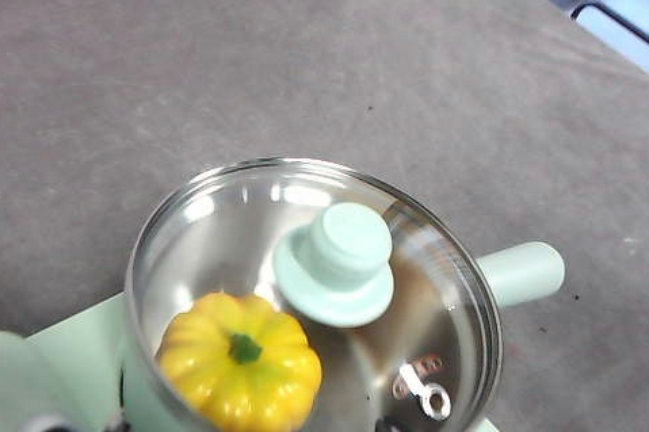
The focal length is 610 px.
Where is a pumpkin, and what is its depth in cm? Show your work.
Position in the image: (241, 370)
Edge pixels: (184, 313), (308, 418)
Size in the image = √((308 - 184)² + (418 - 313)²) = 162 px
Physical size ≈ 7.5 cm
Depth = focal length · physical size / size in the image = 610 · 7.5 / 162 = 28.2 cm
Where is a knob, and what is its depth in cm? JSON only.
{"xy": [336, 263], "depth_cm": 22.4}
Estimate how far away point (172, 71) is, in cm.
55.2
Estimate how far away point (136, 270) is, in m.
0.252
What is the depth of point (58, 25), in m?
0.555
